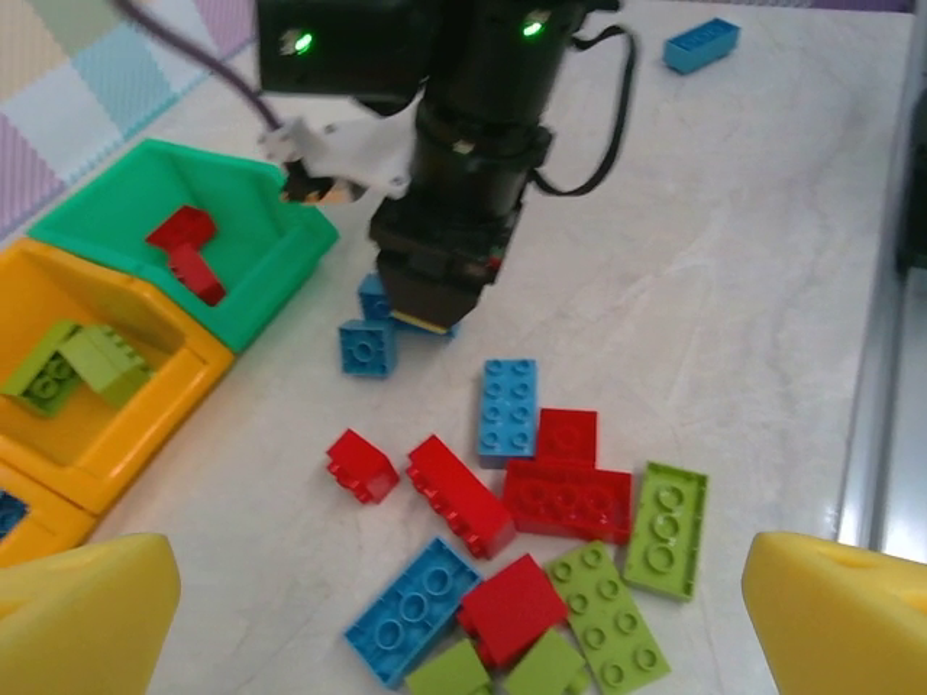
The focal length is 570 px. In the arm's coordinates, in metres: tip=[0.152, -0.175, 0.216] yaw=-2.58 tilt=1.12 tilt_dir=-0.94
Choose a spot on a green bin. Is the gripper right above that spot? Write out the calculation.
Green bin: pixel (275, 254)
Where the gripper would land: below the picture
Gap right in the picture ~ -0.148 m
Gap up in the picture ~ 0.268 m
Picture right, in the arm's axes = (cos(yaw), sin(yaw)) = (cos(-2.58), sin(-2.58)) = (-0.846, -0.533)
Picture up, in the arm's axes = (-sin(yaw), cos(yaw)) = (0.533, -0.846)
Move = gap right * picture right + gap up * picture up = -0.148 * (-0.846, -0.533) + 0.268 * (0.533, -0.846) = (0.268, -0.148) m
New position = tip + move = (0.152, -0.175) + (0.268, -0.148) = (0.420, -0.323) m
Length of the move = sqrt(0.268**2 + (-0.148)**2) = 0.306 m
Lined up (within 0.02 m)? 0.306 >= 0.02, so no
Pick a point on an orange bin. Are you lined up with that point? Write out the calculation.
Orange bin: pixel (160, 398)
Where the gripper would land: below the picture
Gap right in the picture ~ -0.205 m
Gap up in the picture ~ 0.159 m
Picture right, in the arm's axes = (cos(yaw), sin(yaw)) = (cos(-2.58), sin(-2.58)) = (-0.846, -0.533)
Picture up, in the arm's axes = (-sin(yaw), cos(yaw)) = (0.533, -0.846)
Move = gap right * picture right + gap up * picture up = -0.205 * (-0.846, -0.533) + 0.159 * (0.533, -0.846) = (0.258, -0.025) m
New position = tip + move = (0.152, -0.175) + (0.258, -0.025) = (0.410, -0.200) m
Length of the move = sqrt(0.258**2 + (-0.025)**2) = 0.259 m
Lined up (within 0.02 m)? 0.259 >= 0.02, so no
